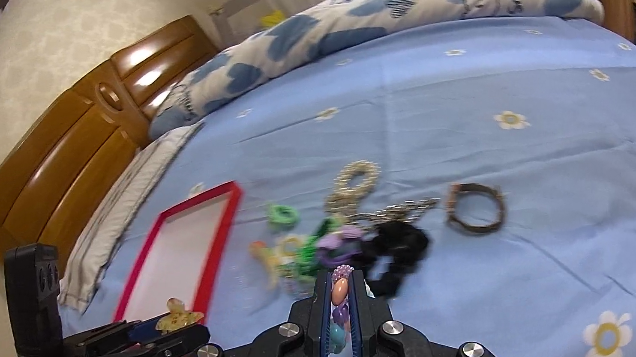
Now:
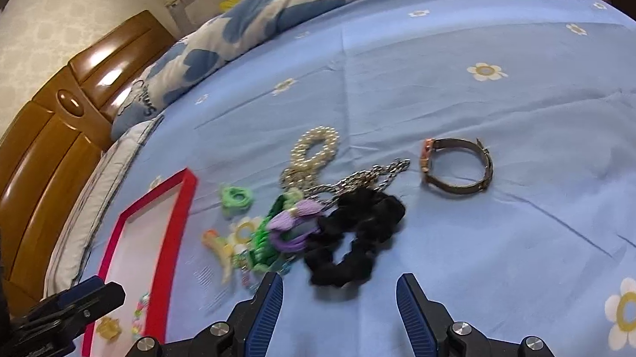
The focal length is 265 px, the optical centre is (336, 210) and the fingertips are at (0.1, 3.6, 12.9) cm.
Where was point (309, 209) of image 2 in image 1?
[353, 233]
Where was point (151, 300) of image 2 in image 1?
[196, 297]
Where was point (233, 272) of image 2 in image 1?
[278, 279]
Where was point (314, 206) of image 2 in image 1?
[357, 231]
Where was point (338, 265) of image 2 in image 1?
[373, 281]
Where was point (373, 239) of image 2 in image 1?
[402, 263]
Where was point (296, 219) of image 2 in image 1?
[341, 241]
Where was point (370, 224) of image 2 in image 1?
[401, 251]
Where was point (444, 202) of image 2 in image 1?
[463, 237]
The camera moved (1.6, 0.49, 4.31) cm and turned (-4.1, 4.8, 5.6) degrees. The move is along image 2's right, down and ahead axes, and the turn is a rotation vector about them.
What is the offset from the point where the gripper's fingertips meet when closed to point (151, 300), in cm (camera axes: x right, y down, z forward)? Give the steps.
Match in image 1: (196, 297)
Lens distortion: too large to triangulate
Depth ≈ 20.8 cm
Right of the camera ≈ -18.8 cm
Down from the camera ≈ 9.2 cm
Offset = (right, down, depth) - fingertips = (-18.8, 9.2, 20.8) - (0.1, 3.6, 12.9) = (-18.9, 5.6, 7.9) cm
If I closed now, would that point be between the fingertips? no
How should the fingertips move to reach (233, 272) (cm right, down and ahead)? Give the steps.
Match in image 1: (278, 279)
Lens distortion: too large to triangulate
Depth ≈ 22.3 cm
Right of the camera ≈ -9.4 cm
Down from the camera ≈ 5.6 cm
Offset = (right, down, depth) - fingertips = (-9.4, 5.6, 22.3) - (0.1, 3.6, 12.9) = (-9.5, 2.0, 9.4) cm
If I closed now, would that point be between the fingertips? no
